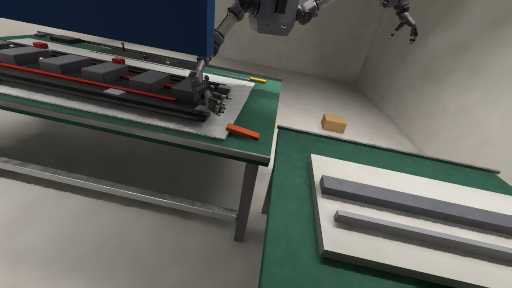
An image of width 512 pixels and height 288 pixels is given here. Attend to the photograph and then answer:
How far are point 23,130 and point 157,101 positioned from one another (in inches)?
81.68

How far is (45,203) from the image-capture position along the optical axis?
142.9 centimetres

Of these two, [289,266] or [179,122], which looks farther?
[179,122]

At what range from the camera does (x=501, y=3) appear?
224.6 cm

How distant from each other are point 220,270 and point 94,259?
75.3cm

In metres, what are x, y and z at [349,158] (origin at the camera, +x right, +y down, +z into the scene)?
(0.520, 0.081, 1.103)

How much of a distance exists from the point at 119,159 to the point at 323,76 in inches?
228.21

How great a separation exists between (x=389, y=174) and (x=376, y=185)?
0.146 meters

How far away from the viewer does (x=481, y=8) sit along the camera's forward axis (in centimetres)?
247.2

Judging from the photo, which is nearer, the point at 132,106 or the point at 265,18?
the point at 132,106

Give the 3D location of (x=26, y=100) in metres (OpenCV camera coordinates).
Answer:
(-1.203, -0.228, 1.040)

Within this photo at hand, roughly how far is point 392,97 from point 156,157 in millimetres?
4322

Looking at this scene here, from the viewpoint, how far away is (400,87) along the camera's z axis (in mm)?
3755

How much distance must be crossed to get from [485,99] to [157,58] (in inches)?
140.52

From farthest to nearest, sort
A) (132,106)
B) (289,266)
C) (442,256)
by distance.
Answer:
(132,106) > (442,256) > (289,266)

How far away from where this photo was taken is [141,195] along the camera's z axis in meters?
1.328

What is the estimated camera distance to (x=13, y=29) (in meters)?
3.620

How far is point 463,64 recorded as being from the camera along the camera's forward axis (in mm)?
2556

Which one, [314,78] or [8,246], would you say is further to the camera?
[314,78]

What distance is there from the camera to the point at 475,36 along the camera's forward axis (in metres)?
2.473

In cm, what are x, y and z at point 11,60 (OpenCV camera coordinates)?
(-149.3, -51.0, 121.2)

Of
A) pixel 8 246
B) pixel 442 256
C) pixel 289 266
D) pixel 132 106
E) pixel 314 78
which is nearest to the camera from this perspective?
pixel 289 266

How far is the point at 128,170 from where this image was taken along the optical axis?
5.918 ft
